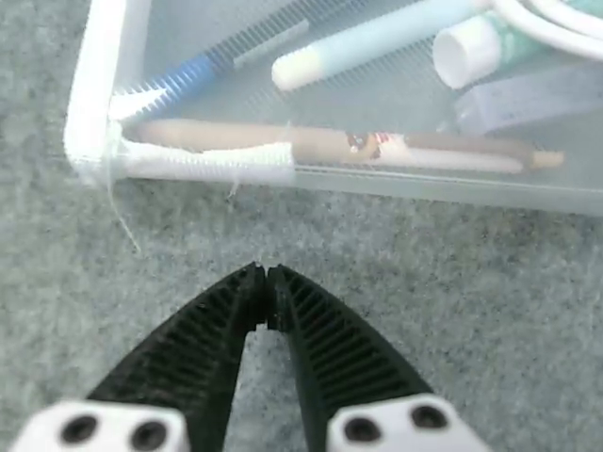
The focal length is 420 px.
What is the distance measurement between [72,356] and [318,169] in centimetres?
9.8

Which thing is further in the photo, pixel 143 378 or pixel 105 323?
pixel 105 323

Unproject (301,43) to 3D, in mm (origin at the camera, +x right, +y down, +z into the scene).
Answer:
(-2, -63, 147)

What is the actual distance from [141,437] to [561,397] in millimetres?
139

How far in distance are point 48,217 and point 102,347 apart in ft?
0.148

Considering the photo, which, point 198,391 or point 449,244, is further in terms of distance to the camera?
point 449,244

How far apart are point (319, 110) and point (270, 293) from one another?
6.4cm

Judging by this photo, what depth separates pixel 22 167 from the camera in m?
0.137

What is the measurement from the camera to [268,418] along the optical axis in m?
0.138

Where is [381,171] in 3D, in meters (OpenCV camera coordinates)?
(0.025, -0.019, 0.146)

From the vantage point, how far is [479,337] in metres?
0.145

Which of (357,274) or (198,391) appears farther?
(357,274)

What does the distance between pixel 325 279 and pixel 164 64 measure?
0.090 meters

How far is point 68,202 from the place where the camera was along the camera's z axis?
137mm

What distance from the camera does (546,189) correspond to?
0.151 meters

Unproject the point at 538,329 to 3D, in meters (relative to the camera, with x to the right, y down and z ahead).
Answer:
(0.080, 0.036, 0.148)

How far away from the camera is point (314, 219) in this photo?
14.4 centimetres

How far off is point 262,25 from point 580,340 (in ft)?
0.511

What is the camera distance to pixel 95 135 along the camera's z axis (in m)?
0.117

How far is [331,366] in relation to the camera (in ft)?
0.299

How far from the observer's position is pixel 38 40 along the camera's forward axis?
0.141 metres
